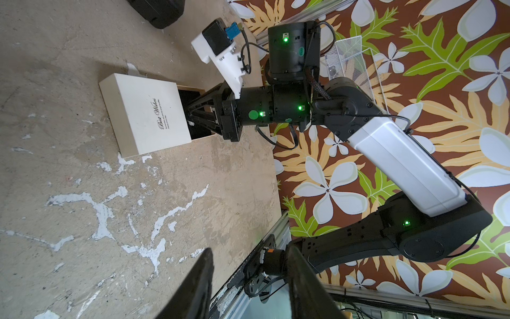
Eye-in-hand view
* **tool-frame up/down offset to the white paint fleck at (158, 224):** 11.4 cm down.
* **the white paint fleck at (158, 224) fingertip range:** 22.4 cm.
